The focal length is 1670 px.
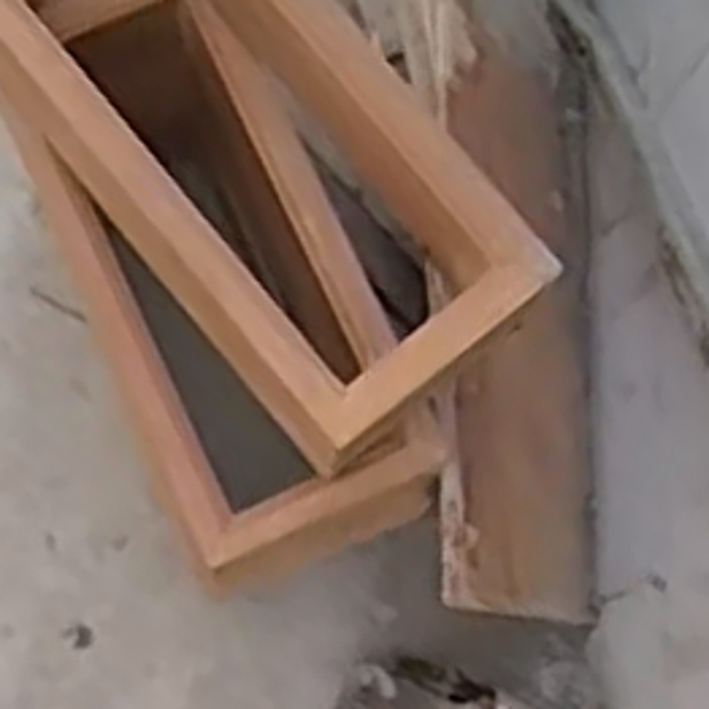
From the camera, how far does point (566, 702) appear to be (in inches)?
47.56

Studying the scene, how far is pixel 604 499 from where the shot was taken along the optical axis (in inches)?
46.74

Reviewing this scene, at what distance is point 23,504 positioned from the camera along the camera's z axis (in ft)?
4.062

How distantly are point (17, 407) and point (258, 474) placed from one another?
1.130 feet

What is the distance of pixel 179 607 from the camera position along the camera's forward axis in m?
1.219

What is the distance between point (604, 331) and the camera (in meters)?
1.184

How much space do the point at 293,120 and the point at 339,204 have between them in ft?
0.177

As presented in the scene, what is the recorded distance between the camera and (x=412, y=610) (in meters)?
1.192

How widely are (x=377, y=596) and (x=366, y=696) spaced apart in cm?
7.2

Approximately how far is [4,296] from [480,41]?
1.327 ft

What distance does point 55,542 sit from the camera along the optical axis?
48.51 inches

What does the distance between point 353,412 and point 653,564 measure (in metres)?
0.334

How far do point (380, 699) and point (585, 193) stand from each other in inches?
16.17

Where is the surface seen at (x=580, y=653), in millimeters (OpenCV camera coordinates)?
(163, 216, 1211)

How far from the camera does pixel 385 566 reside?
1191 millimetres

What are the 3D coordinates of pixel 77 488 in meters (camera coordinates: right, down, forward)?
(-0.209, 0.101, 1.244)

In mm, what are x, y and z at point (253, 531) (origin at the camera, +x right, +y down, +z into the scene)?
(-56, 98, 923)

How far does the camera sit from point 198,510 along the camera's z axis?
92.9 centimetres
